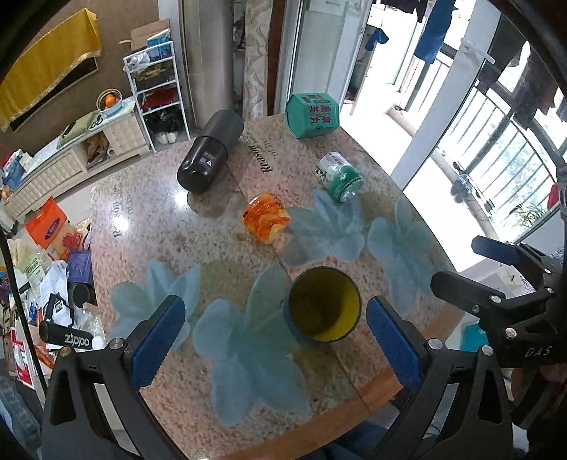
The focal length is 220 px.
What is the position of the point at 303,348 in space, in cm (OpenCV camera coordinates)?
(3.5, 15.9, 27.4)

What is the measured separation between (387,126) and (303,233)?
2234 millimetres

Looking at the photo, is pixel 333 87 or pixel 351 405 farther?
pixel 333 87

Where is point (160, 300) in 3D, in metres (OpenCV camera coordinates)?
(-0.180, 0.099, 0.283)

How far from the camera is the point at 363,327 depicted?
293 millimetres

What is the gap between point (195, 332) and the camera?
10.60 inches

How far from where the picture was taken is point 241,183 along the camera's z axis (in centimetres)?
39.3

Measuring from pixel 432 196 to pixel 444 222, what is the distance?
0.864ft

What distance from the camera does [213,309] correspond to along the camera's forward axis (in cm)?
28.8

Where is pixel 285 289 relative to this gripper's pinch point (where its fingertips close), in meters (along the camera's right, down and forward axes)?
(0.009, 0.045, 0.182)

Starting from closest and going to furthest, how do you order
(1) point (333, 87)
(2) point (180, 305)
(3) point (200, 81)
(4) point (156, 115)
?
(2) point (180, 305) → (1) point (333, 87) → (3) point (200, 81) → (4) point (156, 115)

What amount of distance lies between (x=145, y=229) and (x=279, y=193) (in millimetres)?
251

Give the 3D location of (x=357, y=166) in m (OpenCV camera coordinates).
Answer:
(0.174, -0.152, 0.447)

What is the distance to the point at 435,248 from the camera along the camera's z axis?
0.370m

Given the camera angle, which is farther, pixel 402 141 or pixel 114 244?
pixel 402 141

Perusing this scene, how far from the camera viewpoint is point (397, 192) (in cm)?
42.7

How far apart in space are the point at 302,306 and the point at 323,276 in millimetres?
83

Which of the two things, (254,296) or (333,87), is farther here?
(333,87)

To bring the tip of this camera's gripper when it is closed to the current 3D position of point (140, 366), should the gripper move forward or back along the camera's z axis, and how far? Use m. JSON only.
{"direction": "back", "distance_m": 0.071}

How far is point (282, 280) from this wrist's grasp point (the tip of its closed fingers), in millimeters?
190

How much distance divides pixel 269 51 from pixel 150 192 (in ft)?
4.393

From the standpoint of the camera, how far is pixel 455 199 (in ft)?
5.084

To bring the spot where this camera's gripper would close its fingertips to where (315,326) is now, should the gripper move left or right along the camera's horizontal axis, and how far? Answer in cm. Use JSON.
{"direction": "right", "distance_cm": 5.0}

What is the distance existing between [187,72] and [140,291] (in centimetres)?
153.2

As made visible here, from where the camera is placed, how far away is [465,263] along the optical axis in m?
1.248

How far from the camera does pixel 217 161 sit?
35.1 cm

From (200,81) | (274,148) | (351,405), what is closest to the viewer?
(351,405)
